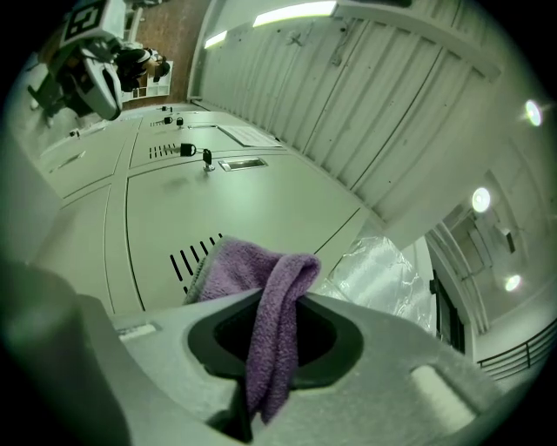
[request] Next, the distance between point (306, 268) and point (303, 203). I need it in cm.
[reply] Straight line: 16 cm.
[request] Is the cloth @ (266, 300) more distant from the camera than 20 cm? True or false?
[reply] false
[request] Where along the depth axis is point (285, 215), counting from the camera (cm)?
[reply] Roughly 20 cm.
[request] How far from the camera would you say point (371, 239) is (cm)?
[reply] Around 35 cm.
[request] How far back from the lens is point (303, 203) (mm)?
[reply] Estimated at 236 mm.
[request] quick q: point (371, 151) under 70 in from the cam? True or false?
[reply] true
